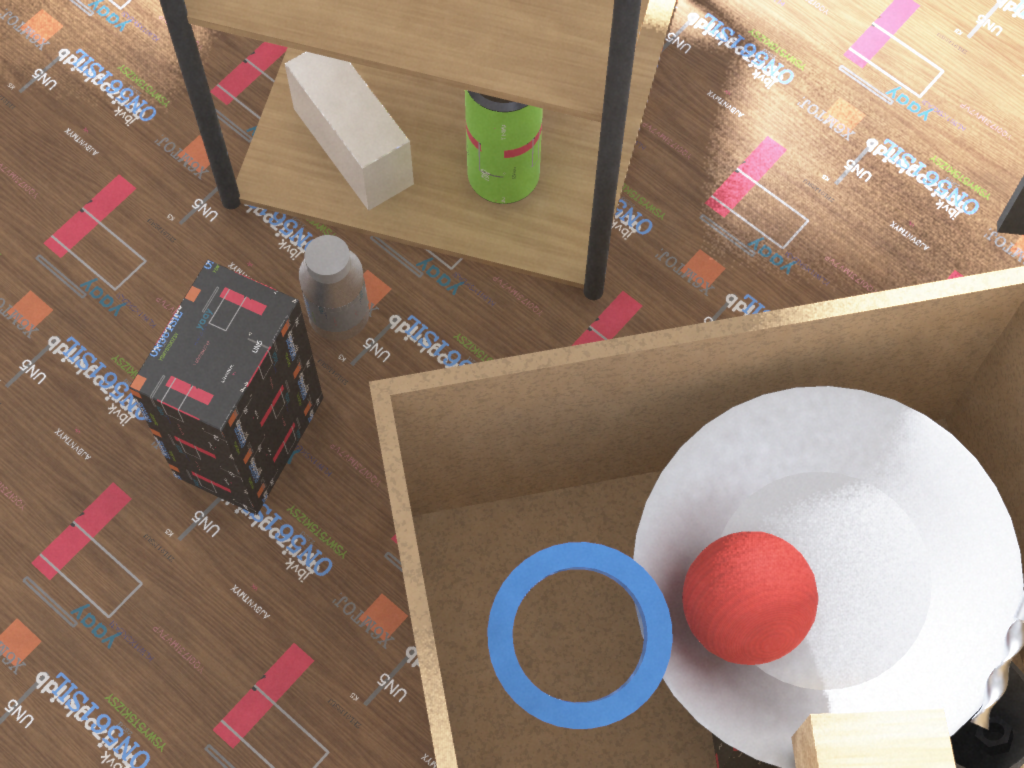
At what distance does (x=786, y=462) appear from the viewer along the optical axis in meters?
1.015

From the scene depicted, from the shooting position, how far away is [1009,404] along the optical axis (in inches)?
41.69

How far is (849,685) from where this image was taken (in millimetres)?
989

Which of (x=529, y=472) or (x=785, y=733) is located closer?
(x=785, y=733)

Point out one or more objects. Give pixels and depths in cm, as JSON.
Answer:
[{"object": "box", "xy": [230, 386], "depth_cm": 101.8}]

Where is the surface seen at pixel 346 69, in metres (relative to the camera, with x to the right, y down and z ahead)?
(-0.118, -0.225, 1.212)

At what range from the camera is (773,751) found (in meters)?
0.965

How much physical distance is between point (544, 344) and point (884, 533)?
0.304 m

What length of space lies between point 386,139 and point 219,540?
301 millimetres

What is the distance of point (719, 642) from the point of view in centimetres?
94.1

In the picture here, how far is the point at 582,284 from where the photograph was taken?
1218 mm

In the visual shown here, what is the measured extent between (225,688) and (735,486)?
0.362 m

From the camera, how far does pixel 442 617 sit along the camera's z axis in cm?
112.6

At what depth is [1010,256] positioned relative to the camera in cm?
123.6

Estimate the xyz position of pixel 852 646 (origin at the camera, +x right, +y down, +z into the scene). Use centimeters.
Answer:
(19.9, 15.4, 99.4)

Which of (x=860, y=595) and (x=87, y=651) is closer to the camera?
(x=860, y=595)

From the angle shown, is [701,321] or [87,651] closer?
[87,651]

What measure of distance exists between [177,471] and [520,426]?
0.849 ft
